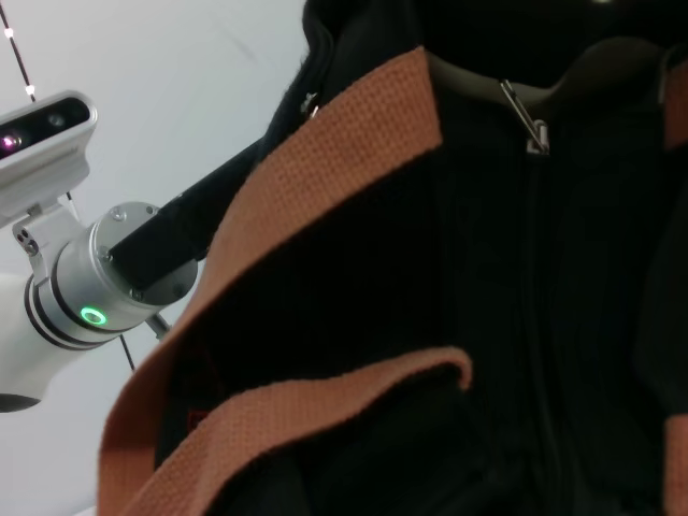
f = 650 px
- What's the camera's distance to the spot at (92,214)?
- 706 mm
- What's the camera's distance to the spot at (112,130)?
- 712 mm
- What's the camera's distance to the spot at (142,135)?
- 725 mm
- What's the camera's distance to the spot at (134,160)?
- 723 mm
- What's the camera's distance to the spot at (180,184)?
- 743 mm
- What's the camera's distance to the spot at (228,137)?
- 766 mm
